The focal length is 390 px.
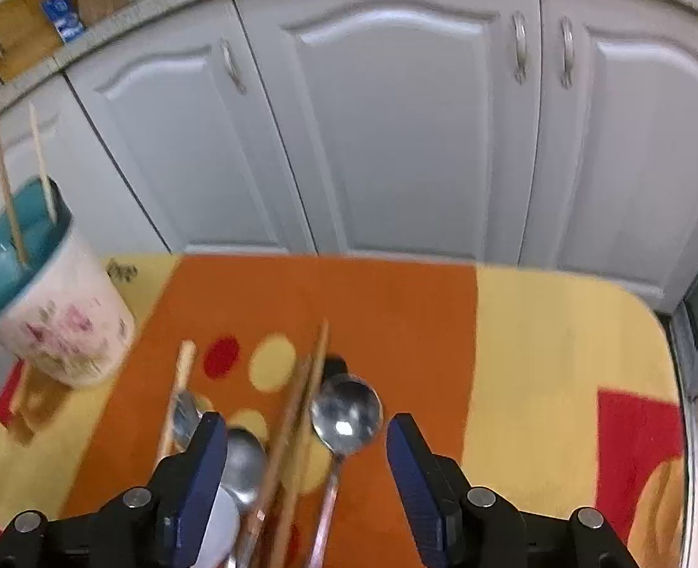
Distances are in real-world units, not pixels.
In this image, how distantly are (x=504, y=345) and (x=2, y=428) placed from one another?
0.443 metres

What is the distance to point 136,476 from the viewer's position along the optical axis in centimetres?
20.3

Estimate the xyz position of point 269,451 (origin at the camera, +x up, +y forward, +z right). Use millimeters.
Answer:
(-97, 206, -45)

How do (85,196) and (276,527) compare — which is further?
(85,196)

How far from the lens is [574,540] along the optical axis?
5.7cm

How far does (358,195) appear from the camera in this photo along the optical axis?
73.1 centimetres

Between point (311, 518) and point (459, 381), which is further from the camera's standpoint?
point (459, 381)

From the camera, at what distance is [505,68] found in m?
0.468

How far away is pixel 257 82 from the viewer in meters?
0.579

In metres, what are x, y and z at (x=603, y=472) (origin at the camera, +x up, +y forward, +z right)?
(-0.098, 0.163, 0.148)

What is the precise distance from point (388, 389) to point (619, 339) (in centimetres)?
16.6

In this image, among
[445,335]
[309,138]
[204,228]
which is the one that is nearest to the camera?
[445,335]

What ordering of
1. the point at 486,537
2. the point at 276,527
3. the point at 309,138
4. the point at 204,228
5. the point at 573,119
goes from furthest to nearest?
the point at 204,228 → the point at 309,138 → the point at 573,119 → the point at 276,527 → the point at 486,537

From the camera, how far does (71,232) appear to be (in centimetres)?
21.3

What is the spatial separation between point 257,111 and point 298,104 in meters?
0.079

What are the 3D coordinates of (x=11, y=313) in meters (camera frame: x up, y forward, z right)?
(-0.012, 0.176, -0.213)

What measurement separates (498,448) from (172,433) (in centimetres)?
20.3

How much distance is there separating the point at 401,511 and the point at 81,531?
16.0 cm

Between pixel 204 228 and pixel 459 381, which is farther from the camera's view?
pixel 204 228

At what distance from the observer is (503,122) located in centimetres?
53.6

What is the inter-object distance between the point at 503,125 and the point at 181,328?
1.773ft

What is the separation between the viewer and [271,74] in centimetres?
56.4

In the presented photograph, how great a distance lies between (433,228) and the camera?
2.448ft
